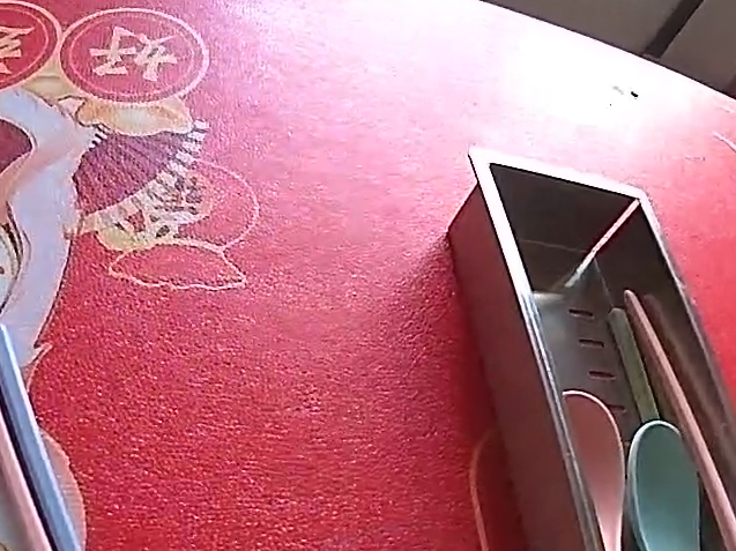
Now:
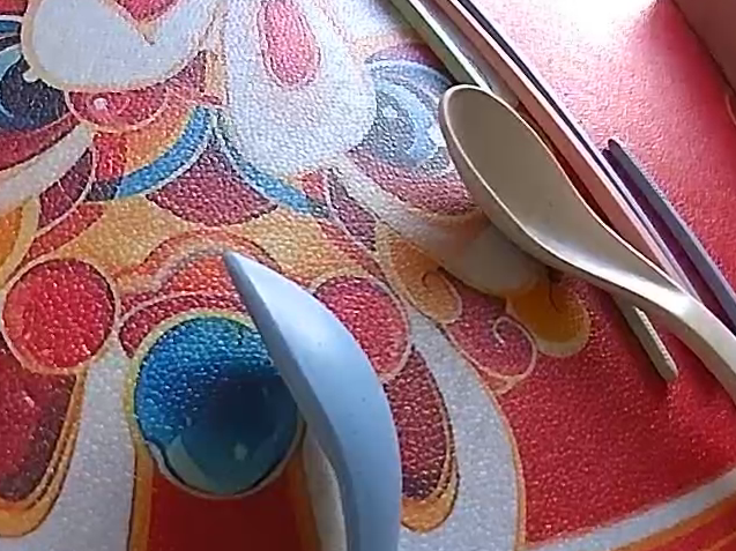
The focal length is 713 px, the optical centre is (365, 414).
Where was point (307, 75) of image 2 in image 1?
out of view
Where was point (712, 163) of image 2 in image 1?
out of view
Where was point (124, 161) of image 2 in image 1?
out of view
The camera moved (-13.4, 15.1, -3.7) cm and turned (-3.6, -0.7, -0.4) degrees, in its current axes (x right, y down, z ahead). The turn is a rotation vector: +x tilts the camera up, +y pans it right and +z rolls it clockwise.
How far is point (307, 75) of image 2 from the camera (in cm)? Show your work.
Match in image 1: out of view, so can't triangulate
Depth by eye ~ 19.0 cm
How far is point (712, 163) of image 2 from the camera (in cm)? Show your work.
Match in image 1: out of view, so can't triangulate
Depth by eye ~ 25.4 cm
